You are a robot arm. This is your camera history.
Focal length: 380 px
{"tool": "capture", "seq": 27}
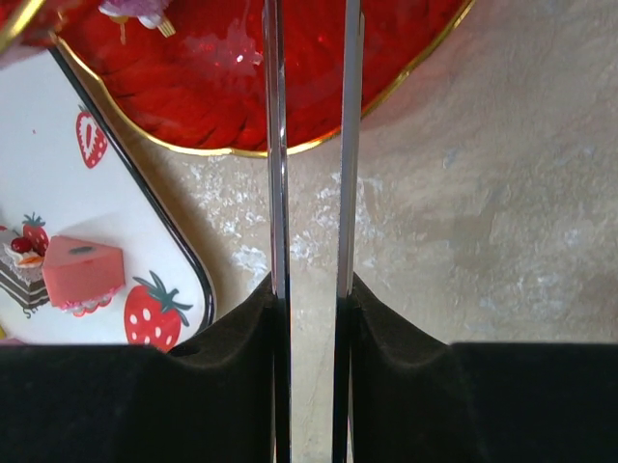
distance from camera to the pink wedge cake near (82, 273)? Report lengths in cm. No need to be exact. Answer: approx. 25cm
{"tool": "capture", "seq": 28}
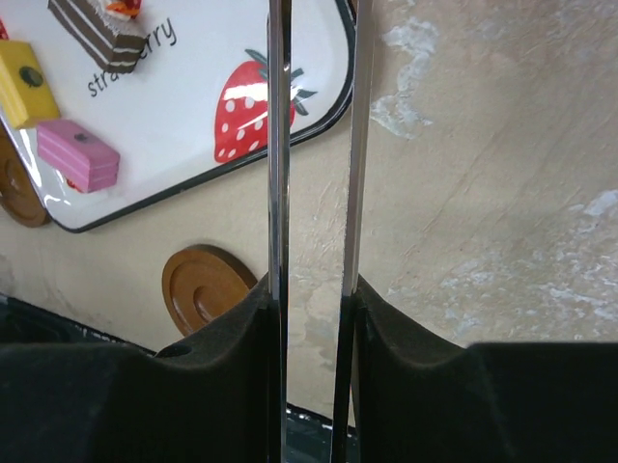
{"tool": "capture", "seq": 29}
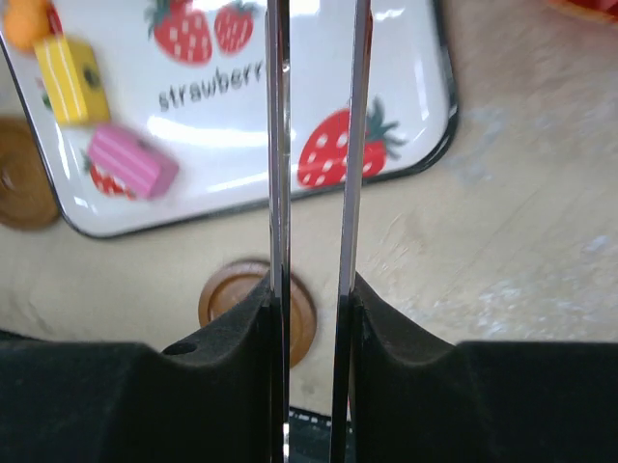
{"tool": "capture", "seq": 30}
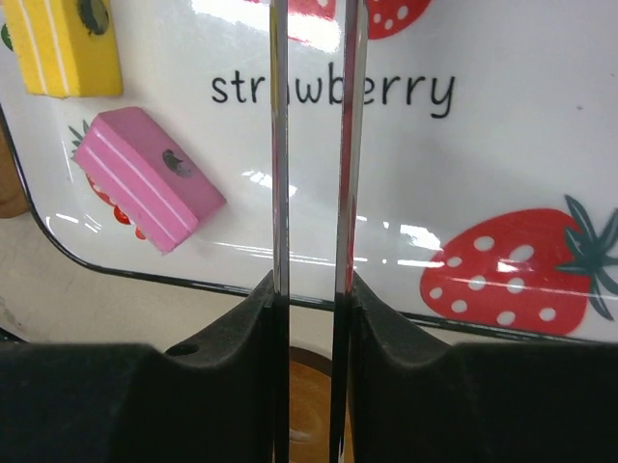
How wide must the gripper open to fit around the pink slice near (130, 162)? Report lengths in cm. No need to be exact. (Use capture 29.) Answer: approx. 4cm
